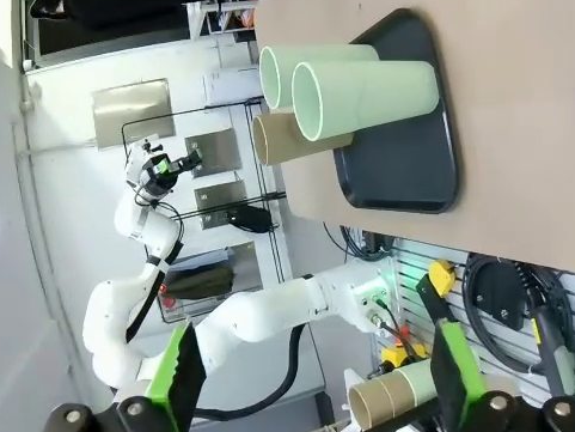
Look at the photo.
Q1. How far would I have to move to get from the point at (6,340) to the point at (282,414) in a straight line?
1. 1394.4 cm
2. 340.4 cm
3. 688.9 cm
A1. 2

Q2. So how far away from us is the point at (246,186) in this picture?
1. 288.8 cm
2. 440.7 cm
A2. 2

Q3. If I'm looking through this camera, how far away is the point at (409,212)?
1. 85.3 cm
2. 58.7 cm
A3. 2

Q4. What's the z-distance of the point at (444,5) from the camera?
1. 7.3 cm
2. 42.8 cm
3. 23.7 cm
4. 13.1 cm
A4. 2

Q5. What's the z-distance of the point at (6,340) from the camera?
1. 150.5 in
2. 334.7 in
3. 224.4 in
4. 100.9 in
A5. 4

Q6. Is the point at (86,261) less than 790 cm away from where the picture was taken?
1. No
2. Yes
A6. 2

